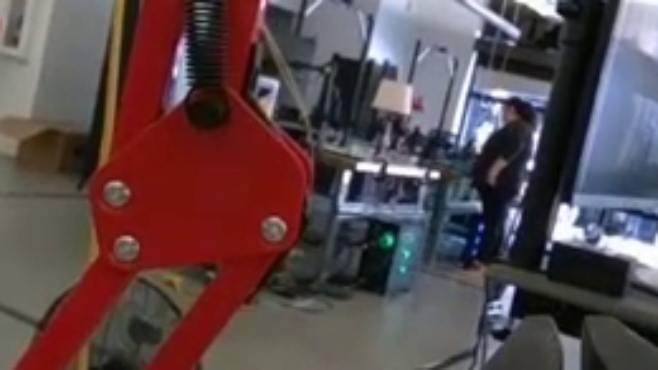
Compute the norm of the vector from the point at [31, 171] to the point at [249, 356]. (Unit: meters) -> 3.491
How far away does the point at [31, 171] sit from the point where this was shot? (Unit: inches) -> 259.8
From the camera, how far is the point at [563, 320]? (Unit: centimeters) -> 105.2
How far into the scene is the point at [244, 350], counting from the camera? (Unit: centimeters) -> 376.6
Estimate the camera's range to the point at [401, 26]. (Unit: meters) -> 5.849
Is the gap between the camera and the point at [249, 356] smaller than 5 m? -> yes
